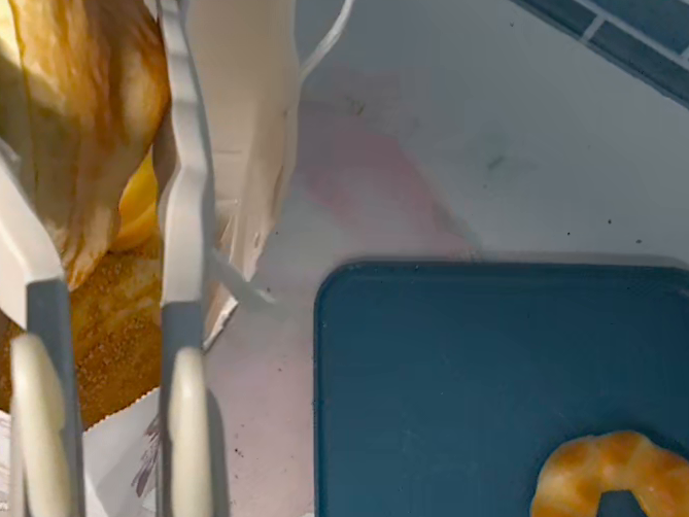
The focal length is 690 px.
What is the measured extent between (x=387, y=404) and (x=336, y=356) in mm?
45

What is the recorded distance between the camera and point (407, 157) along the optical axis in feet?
1.926

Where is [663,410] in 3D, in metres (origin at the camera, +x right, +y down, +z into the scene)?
(0.198, 0.100, 0.541)

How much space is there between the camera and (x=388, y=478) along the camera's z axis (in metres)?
0.477

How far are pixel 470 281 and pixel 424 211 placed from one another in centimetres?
6.0

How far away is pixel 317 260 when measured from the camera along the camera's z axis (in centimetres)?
53.6

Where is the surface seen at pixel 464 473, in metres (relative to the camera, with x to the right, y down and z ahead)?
(0.074, 0.134, 0.490)

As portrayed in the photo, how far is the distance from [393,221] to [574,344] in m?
0.143

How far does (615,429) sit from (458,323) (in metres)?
0.115

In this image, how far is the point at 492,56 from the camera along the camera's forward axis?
0.638m

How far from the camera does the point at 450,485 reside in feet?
1.590

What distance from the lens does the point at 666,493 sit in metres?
0.491

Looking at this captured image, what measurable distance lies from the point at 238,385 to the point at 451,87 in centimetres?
28.2

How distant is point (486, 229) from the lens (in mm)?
575

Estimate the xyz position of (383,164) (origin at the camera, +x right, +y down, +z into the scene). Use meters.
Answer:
(0.022, -0.062, 0.581)

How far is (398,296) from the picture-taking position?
1.748 ft

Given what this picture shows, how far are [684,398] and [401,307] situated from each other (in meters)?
0.188

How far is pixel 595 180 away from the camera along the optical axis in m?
0.608
